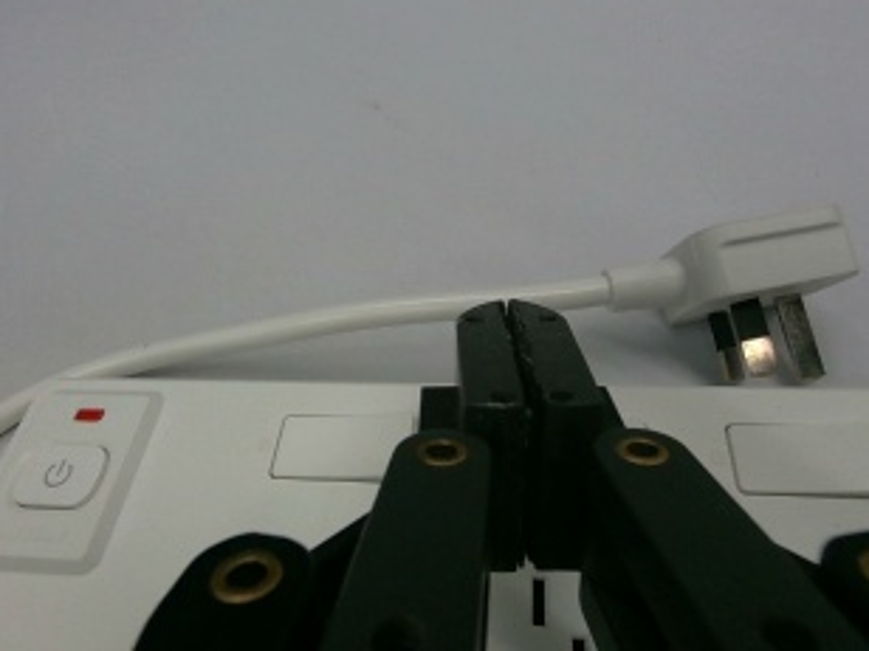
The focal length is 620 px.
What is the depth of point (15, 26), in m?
0.313
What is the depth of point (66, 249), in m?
0.204
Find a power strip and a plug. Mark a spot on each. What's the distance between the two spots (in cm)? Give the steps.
Power strip: pixel (153, 466), depth ≈ 12.3 cm
Plug: pixel (746, 266), depth ≈ 13.0 cm
Gap across the image ≈ 13.0 cm
Depth gap = 13.0 - 12.3 = 0.7 cm
Straight-line distance = sqrt(gap across the image^2 + depth gap^2) = sqrt(13.0^2 + 0.7^2) = 13.0 cm
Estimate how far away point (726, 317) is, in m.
0.144
